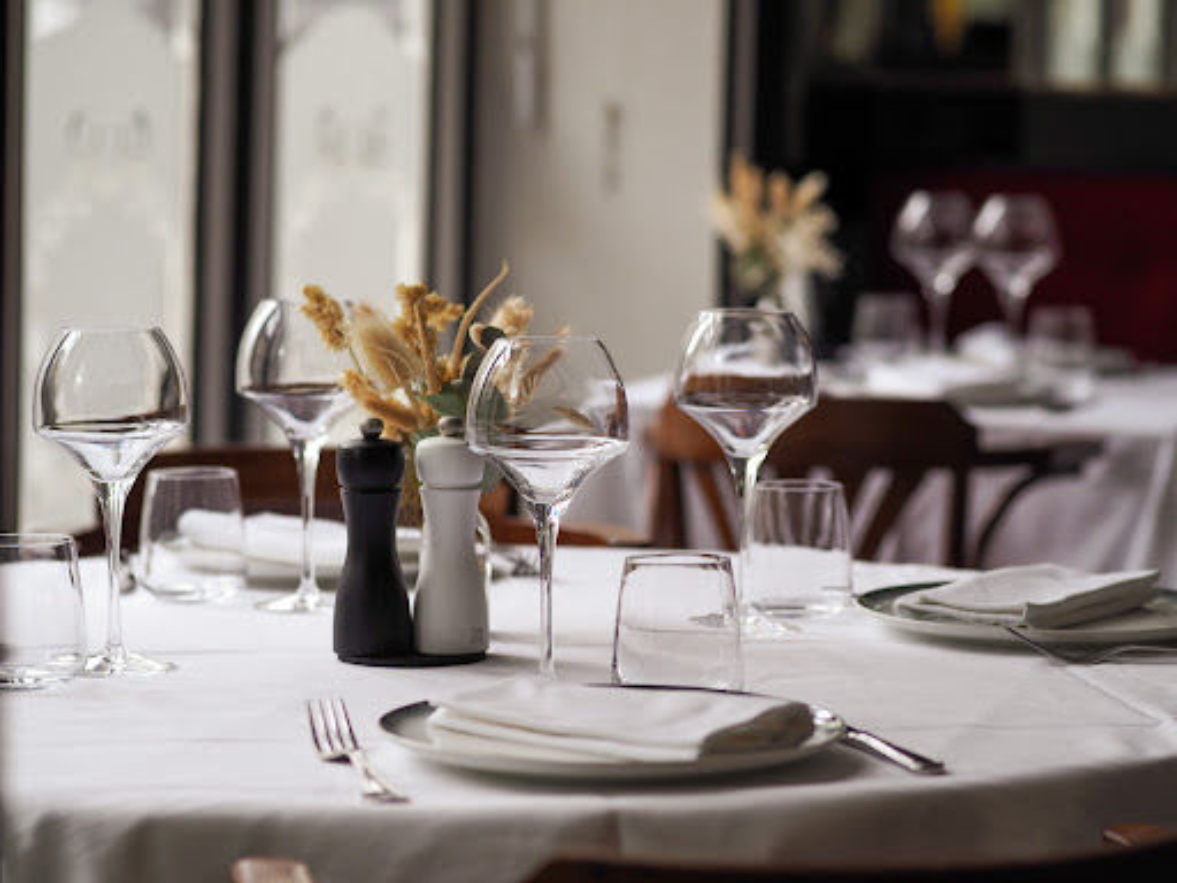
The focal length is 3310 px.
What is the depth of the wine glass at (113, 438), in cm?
201.2
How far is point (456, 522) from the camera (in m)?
2.04
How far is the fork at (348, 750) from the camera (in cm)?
179.5
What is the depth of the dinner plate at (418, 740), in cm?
172.6
